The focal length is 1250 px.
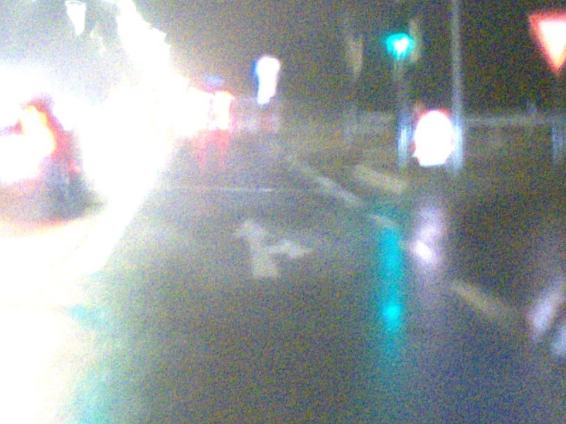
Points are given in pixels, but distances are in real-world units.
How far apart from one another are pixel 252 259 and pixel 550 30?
51.5 feet

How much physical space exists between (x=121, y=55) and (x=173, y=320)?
1.92 metres

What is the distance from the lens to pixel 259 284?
9.84m

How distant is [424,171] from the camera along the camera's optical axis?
23349 millimetres

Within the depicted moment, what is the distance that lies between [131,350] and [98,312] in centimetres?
111

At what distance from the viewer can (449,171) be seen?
23305 mm

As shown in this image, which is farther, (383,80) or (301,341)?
(383,80)

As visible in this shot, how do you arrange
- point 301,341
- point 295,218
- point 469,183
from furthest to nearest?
point 469,183, point 295,218, point 301,341

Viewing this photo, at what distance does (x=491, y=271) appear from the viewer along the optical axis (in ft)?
35.9

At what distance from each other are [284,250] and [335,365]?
474 centimetres

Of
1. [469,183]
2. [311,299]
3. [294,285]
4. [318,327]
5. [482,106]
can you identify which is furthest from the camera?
[482,106]

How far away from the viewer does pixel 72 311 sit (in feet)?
27.9

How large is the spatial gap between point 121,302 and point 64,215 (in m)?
6.26

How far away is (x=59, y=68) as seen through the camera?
8.63 meters

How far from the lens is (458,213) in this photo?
23347 mm

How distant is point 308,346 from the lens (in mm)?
7693

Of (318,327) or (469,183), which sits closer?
(318,327)

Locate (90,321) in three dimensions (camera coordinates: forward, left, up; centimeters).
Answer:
(827, 127, -69)

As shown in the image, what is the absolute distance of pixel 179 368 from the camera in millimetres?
6942

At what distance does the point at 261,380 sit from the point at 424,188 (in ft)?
55.1

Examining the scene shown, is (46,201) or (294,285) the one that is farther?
(46,201)

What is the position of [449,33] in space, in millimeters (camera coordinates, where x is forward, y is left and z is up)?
(23122, -3092, 3163)

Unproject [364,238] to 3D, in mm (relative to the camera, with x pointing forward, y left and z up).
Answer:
(13059, -848, -260)
